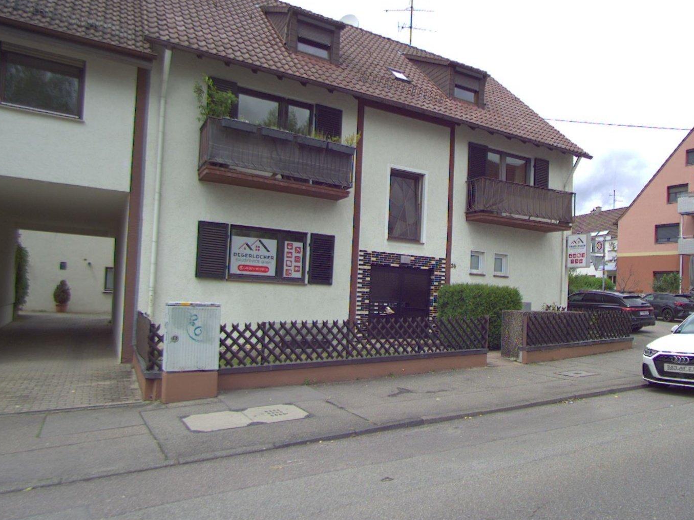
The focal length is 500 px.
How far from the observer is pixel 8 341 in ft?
44.2

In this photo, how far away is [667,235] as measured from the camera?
3663 centimetres

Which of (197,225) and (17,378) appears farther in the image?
(197,225)

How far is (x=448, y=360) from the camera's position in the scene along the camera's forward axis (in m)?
10.2

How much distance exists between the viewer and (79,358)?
11.3 m

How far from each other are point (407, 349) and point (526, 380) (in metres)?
3.81

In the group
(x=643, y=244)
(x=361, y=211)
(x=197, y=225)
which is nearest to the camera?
(x=197, y=225)

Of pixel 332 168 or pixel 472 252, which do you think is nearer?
pixel 332 168

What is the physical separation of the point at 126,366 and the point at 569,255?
45.1ft

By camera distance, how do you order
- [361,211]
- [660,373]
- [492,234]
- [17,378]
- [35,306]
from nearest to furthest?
[660,373] → [17,378] → [361,211] → [492,234] → [35,306]

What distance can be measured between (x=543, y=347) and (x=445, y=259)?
423 centimetres

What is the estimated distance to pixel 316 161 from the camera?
12.3m

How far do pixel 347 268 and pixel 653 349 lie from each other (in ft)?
24.7

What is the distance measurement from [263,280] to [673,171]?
1422 inches

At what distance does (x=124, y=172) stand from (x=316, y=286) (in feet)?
16.5

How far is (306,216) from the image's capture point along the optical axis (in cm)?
1301

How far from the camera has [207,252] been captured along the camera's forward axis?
11869mm

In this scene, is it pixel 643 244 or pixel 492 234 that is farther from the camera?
pixel 643 244

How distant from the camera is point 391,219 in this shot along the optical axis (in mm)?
14445

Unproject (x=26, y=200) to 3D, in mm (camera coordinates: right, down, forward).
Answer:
(-8208, -1469, 13718)

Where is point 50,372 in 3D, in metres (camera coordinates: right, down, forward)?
(-5.36, 1.98, 9.53)

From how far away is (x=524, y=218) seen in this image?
15.2m

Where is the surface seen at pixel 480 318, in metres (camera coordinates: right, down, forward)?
(2.91, 1.23, 10.76)
